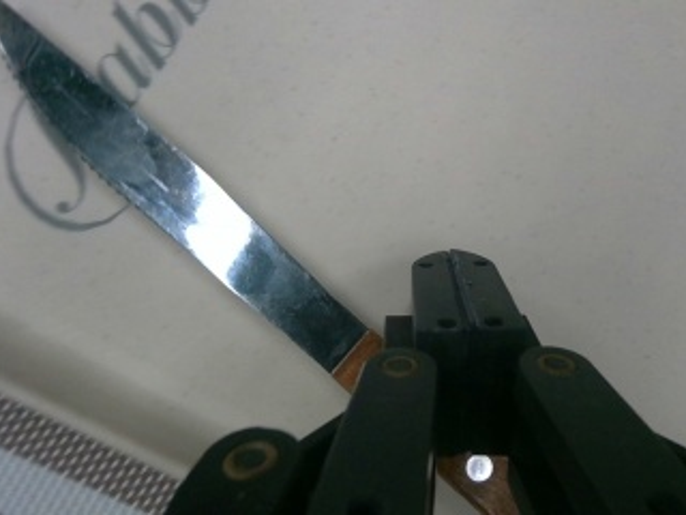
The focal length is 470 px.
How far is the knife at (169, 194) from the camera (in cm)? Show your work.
True size: about 1.6 cm
Opposite edges: (150, 217), (195, 165)
Apparent size = sqrt((195 - 150)^2 + (217 - 165)^2) = 69 px
Depth = focal length * true size / apparent size = 470 * 1.6 / 69 = 10.9 cm
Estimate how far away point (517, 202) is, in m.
0.12
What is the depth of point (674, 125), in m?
0.13
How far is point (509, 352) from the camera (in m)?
0.08
